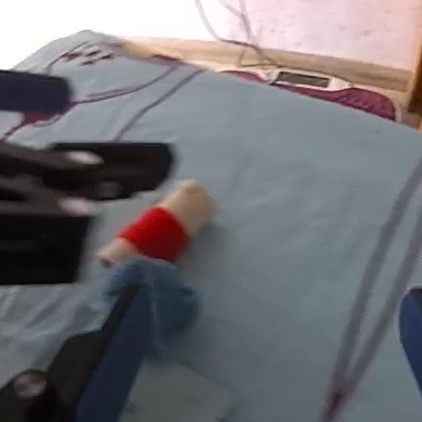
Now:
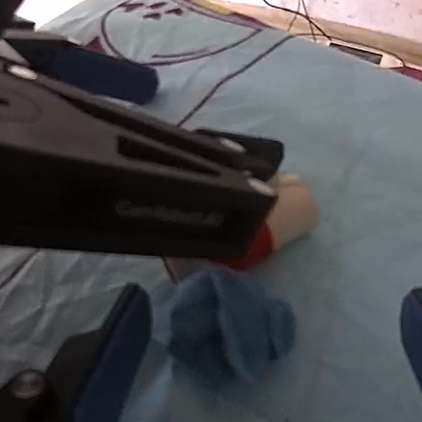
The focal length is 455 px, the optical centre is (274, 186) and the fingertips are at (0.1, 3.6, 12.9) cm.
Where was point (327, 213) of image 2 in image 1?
[221, 207]
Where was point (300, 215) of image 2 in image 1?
[199, 210]
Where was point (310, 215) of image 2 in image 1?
[207, 209]
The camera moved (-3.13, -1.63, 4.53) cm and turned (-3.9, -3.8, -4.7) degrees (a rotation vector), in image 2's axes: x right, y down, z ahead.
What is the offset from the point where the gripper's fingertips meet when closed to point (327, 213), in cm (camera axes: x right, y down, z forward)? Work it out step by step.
Same point in image 1: (221, 207)
Lens distortion: small
Without the rotation = (221, 207) rotated by (3.9, 3.8, 4.7) degrees = (251, 173)
Shift in x = 251 - 327 = -76 px
Pixels from centre = 251 - 274 = -23 px
Depth = (focal length * move right - pixels from centre * move ahead) / shift = (455 * (-3.13) - (-23) * 4.53) / (-76) = (-1424.15 - (-104.19)) / (-76) = -1319.96 / (-76) = 17.4 cm
Right of the camera = (x - centre x) * depth / focal length = (327 - 274) * 17.4 / 455 = 2.0 cm
Down from the camera = (y - centre y) * depth / focal length = (213 - 186) * 17.4 / 455 = 1.0 cm
From the fingertips = (right, down, depth) - fingertips = (2.0, 1.0, 17.4) - (0.1, 3.6, 12.9) = (1.9, -2.6, 4.5) cm
Is that point where the fingertips would close? no
